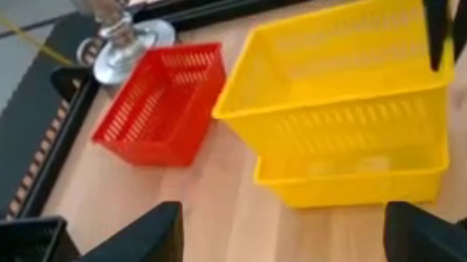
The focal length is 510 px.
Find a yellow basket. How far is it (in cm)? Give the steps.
Location: (366, 178)
Edge pixels: (271, 187), (445, 169)
Apparent size = √((445 - 271)² + (187 - 169)²) = 175 px
Actual size ≈ 13.5 cm
Distance = focal length · actual size / apparent size = 510 · 13.5 / 175 = 39.3 cm
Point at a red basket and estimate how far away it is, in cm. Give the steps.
Location: (158, 119)
Edge pixels: (136, 163), (194, 46)
Apparent size = √((194 - 136)² + (163 - 46)²) = 131 px
Actual size ≈ 15.7 cm
Distance = focal length · actual size / apparent size = 510 · 15.7 / 131 = 61.1 cm
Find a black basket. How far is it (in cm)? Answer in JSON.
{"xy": [22, 248], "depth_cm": 52.5}
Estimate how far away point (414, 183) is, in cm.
38.1
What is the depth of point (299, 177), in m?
0.41
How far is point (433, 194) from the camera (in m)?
0.40
